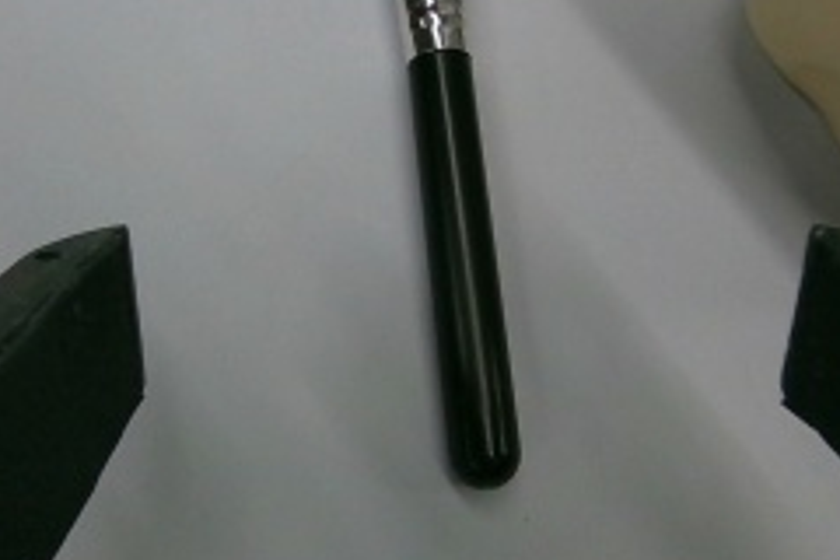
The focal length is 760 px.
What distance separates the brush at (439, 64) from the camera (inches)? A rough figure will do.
It's 5 inches away.

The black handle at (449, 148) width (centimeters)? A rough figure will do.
Just about 1 centimeter.

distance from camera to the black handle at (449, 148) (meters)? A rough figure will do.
It's roughly 0.13 meters from the lens.

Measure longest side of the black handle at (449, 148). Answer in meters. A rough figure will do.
About 0.07 meters.

